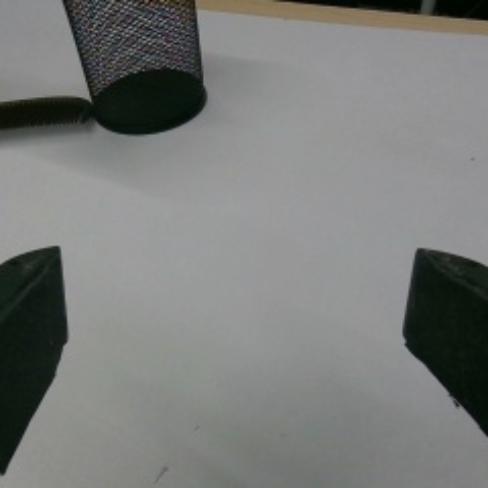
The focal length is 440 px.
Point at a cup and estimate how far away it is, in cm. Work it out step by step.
Location: (137, 55)
Endpoints: (85, 69), (200, 57)
Apparent span = sqrt((200 - 85)^2 + (69 - 57)^2) = 116 px
True span ≈ 7.5 cm
Depth = focal length * true span / apparent span = 440 * 7.5 / 116 = 28.4 cm
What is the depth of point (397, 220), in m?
0.221
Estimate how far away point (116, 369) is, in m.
0.182
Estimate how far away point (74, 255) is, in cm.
22.9
